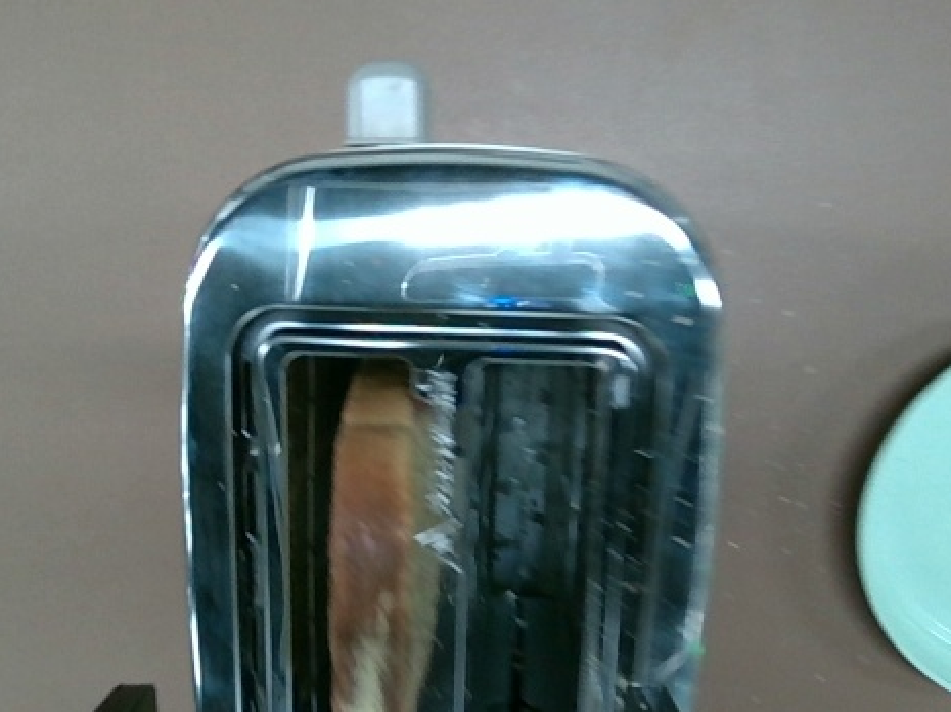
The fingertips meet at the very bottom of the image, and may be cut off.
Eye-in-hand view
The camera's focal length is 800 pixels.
Only counting the approach direction, the toaster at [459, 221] is forward of the fingertip plane by 5cm.
The Euclidean distance from the gripper fingertips to the slice is 3cm.
The lateral and vertical move bringing the gripper in line with the toaster is 1cm to the right and 10cm up.
